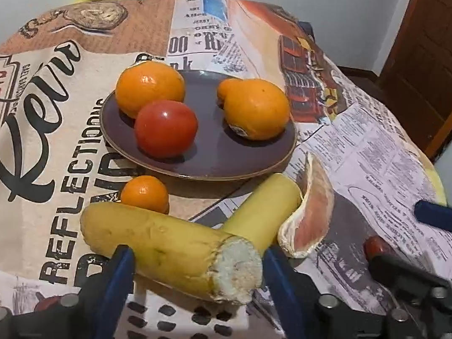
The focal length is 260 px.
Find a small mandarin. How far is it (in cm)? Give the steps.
Position in the image: (145, 194)
Endpoints: (124, 186), (168, 197)
Size in the image = sqrt((168 - 124)**2 + (197 - 186)**2) = 45 px
Physical size ~ 3.1 cm
Distance = focal length * physical size / size in the image = 260 * 3.1 / 45 = 17.9 cm
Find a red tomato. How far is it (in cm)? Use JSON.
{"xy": [166, 128], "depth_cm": 18.6}
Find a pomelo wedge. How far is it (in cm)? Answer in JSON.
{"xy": [311, 213], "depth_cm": 16.1}
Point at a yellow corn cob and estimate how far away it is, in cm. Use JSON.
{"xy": [170, 249], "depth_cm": 11.1}
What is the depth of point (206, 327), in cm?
13.9
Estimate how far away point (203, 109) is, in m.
0.27
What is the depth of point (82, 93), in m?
0.28
